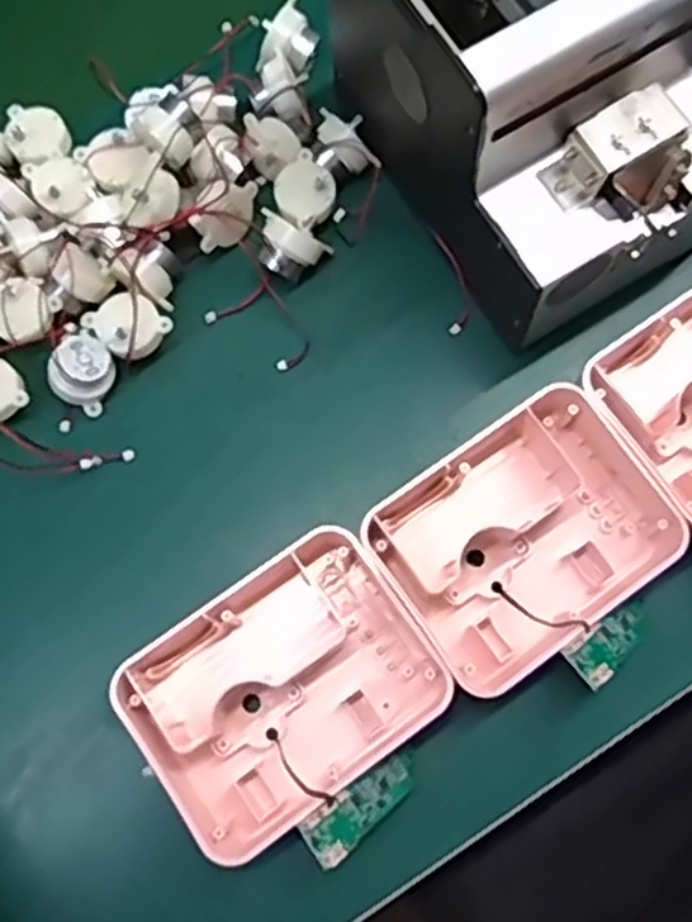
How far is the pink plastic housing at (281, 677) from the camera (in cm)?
39.5
